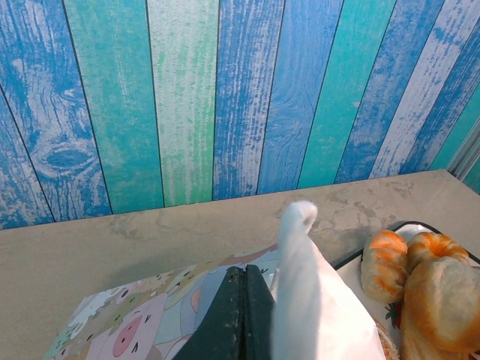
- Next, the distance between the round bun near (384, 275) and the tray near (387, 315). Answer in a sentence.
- My estimate is 5.9 centimeters.
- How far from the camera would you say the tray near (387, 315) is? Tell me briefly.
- 41.5 centimeters.
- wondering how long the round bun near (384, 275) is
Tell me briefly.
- 11.1 centimeters, roughly.
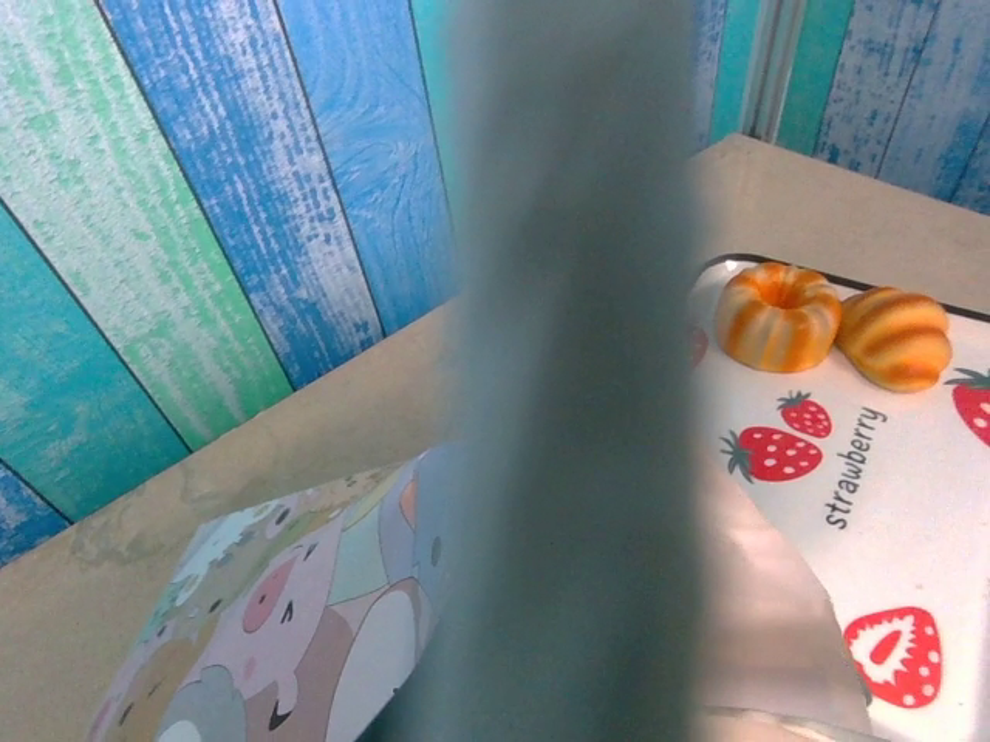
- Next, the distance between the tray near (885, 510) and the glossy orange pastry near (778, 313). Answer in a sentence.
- My estimate is 15.0 centimeters.
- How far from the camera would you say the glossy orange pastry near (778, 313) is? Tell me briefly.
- 43.8 centimeters.
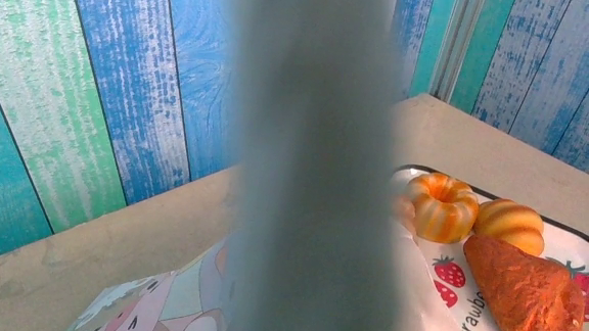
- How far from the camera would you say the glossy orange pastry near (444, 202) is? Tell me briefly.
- 49.6 centimeters.
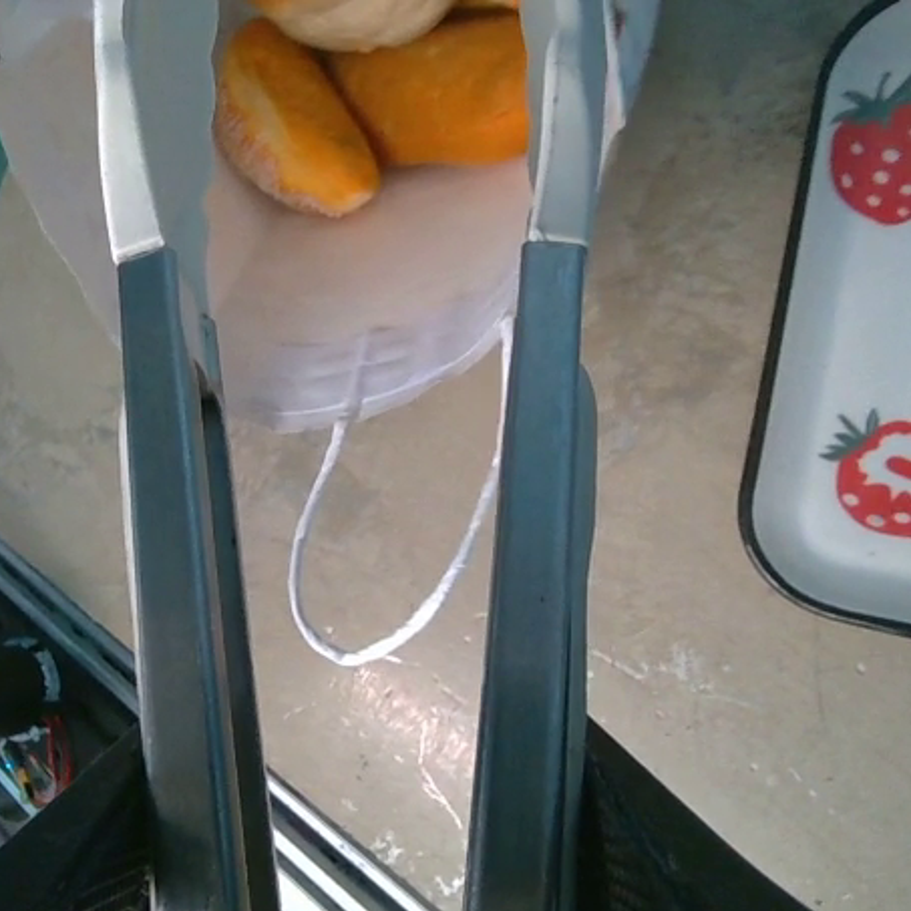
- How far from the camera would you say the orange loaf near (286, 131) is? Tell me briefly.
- 36.5 centimeters.
